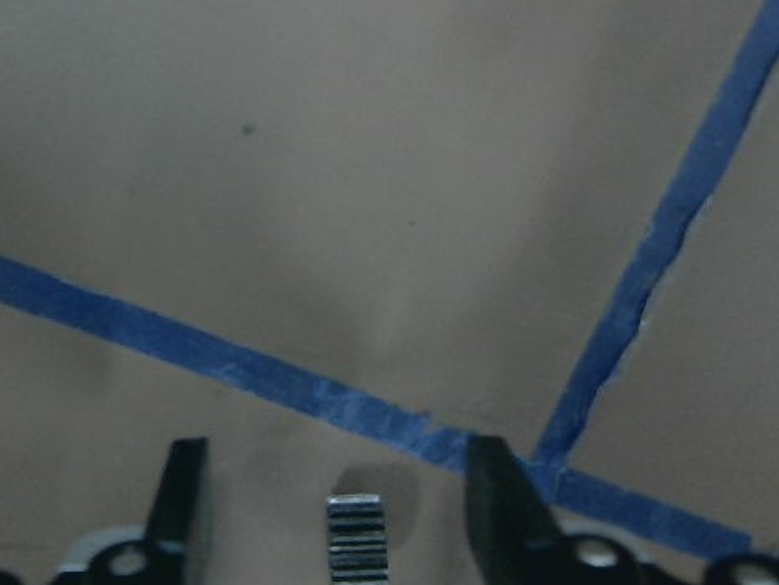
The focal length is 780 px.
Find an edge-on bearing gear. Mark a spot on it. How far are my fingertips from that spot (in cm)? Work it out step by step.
Where the fingertips would meet: at (336, 479), depth ≈ 16.0 cm
Edge-on bearing gear: at (355, 547), depth ≈ 18.1 cm
Ahead = object depth - fingertip depth = 18.1 - 16.0 = 2.1 cm
Right of the fingertips ≈ 0.6 cm
Down from the fingertips ≈ 2.3 cm
Distance = √(ahead² + right² + down²) = √(2.1² + 0.6² + 2.3²) = 3.2 cm
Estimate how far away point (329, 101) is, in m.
0.17
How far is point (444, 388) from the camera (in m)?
0.18
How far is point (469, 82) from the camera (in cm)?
16.4
